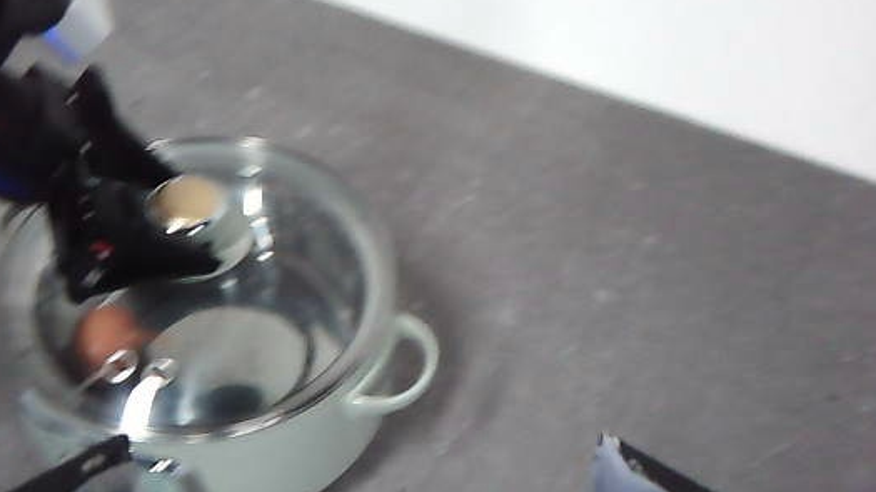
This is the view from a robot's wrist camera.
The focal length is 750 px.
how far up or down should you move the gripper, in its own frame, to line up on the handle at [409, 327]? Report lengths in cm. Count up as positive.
-10.6
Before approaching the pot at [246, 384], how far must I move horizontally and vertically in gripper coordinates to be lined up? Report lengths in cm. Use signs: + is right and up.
[-8.6, -17.1]
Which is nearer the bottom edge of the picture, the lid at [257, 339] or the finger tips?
the finger tips
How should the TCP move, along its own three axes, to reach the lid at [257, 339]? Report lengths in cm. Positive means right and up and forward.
[-8.1, -15.2, 39.7]
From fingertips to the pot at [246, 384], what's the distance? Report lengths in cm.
40.8
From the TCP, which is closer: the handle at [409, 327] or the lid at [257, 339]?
handle
